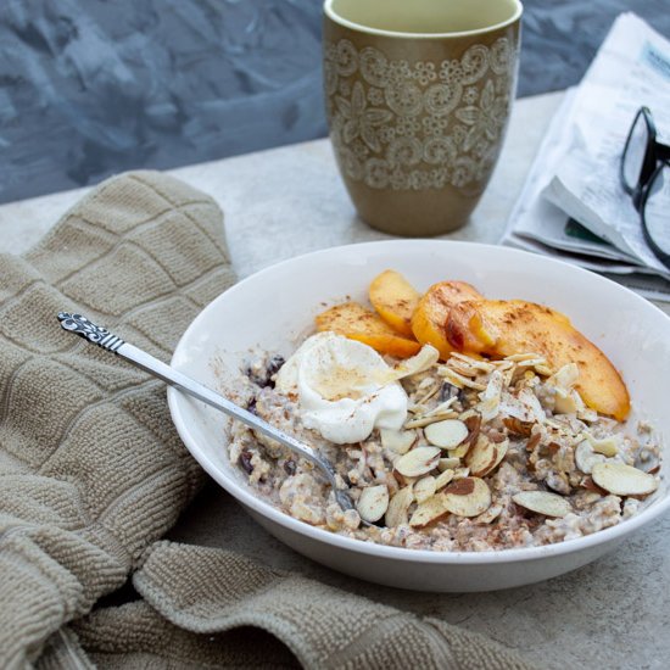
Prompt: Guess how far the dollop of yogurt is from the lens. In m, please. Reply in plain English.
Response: The estimated depth of the dollop of yogurt from the camera is 0.495 m.

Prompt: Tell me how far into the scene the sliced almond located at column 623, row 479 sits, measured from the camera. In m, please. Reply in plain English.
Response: The camera sees the sliced almond located at column 623, row 479 at a depth of 0.454 m.

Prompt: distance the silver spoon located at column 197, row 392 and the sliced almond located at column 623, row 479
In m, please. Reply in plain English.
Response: Straight-line distance, the silver spoon located at column 197, row 392 to the sliced almond located at column 623, row 479: 0.145 m.

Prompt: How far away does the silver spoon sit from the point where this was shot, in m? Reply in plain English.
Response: From where the picture was taken, the silver spoon is about 0.472 m away.

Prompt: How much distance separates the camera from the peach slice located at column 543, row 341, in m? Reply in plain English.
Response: By my estimate, the peach slice located at column 543, row 341 is 0.521 m from the camera.

